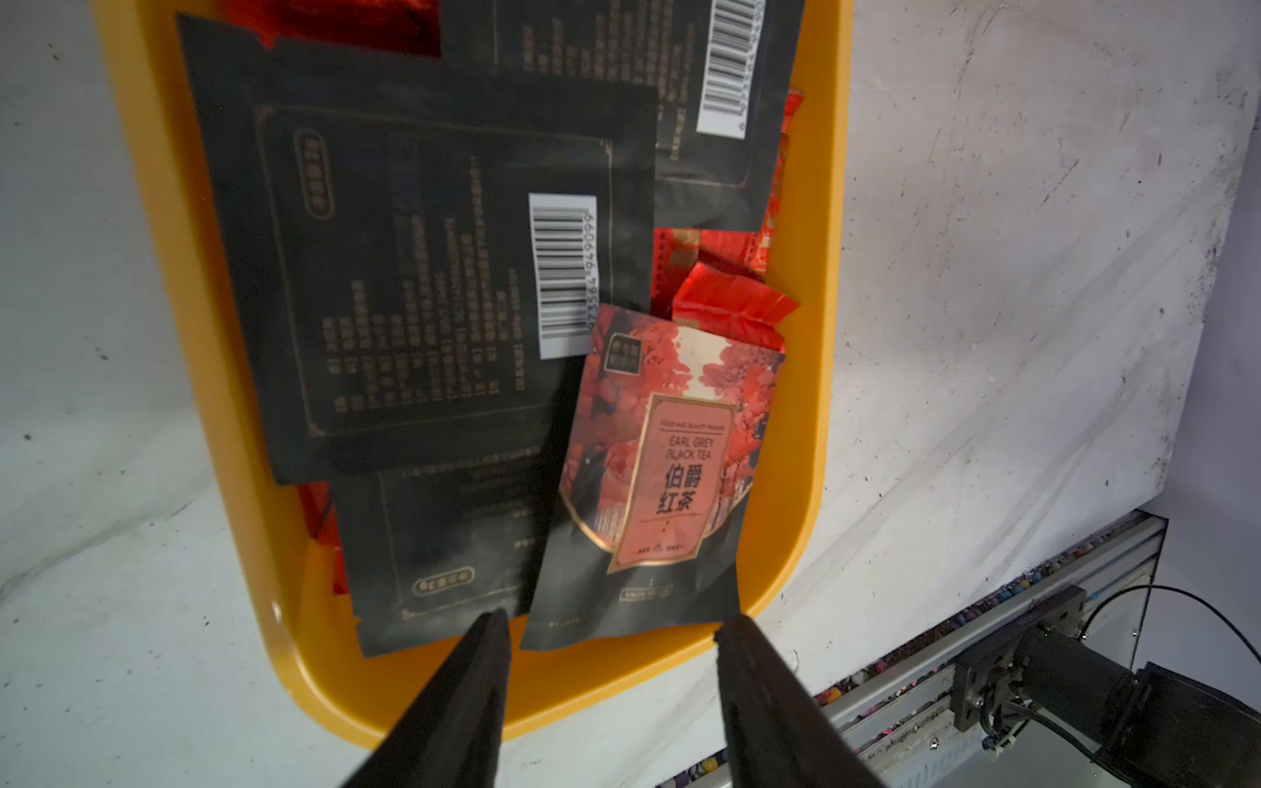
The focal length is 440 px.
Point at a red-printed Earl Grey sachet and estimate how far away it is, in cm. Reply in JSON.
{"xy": [672, 414], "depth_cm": 12.5}
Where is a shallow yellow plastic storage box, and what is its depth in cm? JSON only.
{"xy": [356, 693], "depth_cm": 10.8}
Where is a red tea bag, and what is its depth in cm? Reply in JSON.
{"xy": [724, 305], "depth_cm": 13.5}
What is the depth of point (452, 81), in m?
0.089
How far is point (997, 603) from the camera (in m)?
0.395
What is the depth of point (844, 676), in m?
0.308
